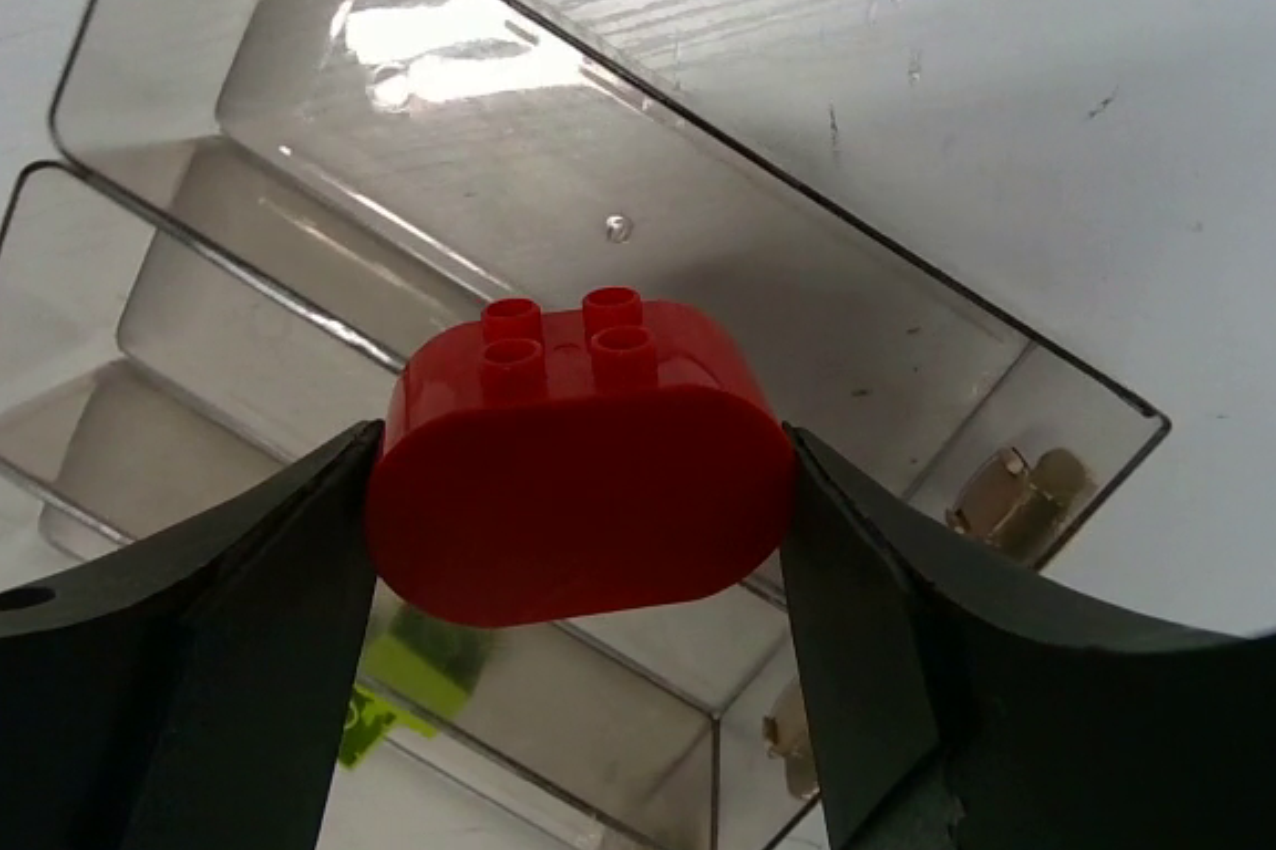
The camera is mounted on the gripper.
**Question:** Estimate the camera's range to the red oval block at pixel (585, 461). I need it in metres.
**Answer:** Depth: 0.121 metres.

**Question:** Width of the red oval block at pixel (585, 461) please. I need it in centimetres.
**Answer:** Approximately 5.7 centimetres.

